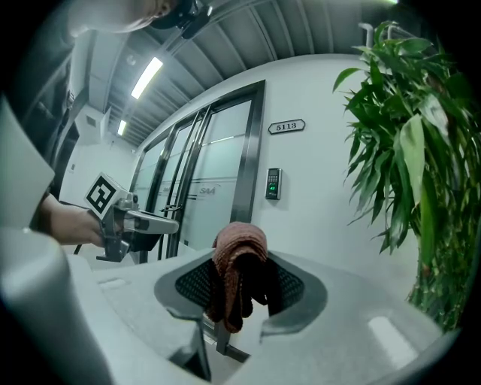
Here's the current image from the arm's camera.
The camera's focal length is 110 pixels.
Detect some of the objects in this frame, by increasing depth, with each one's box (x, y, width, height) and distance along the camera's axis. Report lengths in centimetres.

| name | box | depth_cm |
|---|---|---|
| black keypad access reader | [265, 168, 17, 32] | 64.3 |
| door number sign | [268, 119, 37, 16] | 69.1 |
| frosted glass door | [177, 101, 74, 154] | 93.3 |
| frosted glass door | [148, 122, 52, 140] | 149.6 |
| frosted glass door | [133, 140, 32, 71] | 235.7 |

